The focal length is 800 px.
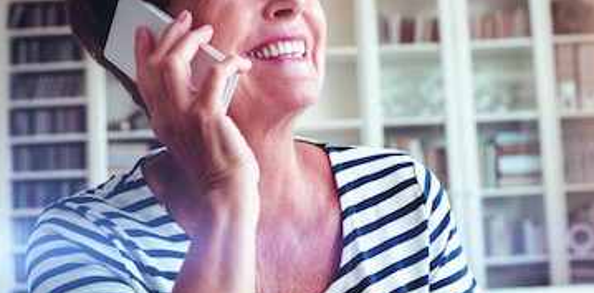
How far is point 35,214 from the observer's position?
3035 mm

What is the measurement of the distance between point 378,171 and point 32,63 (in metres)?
2.59

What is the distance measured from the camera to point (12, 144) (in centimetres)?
309

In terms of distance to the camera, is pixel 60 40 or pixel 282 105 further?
pixel 60 40

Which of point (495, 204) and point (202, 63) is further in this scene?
point (495, 204)

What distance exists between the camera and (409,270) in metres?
0.70

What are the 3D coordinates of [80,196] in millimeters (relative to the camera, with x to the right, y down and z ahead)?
(-171, 39, 643)

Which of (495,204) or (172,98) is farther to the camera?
(495,204)

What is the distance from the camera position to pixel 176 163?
70 cm

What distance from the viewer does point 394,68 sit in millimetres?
2978

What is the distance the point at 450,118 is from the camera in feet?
9.43

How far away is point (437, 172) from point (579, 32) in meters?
0.75

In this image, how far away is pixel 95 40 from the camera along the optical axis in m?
0.73

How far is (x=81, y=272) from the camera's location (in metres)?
0.55

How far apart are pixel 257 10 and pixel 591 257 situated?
249 centimetres

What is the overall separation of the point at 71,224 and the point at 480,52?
253 centimetres

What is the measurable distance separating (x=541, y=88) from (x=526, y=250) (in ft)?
1.93

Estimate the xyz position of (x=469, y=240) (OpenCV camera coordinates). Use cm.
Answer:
(61, 34, 284)

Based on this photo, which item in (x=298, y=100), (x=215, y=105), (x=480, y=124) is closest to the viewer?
(x=215, y=105)

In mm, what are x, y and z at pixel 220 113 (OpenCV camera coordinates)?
(-51, -22, 540)

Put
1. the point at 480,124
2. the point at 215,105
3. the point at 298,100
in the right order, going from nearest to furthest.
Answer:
the point at 215,105 < the point at 298,100 < the point at 480,124

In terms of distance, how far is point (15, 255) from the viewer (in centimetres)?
303

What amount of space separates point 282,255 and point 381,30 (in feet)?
7.80
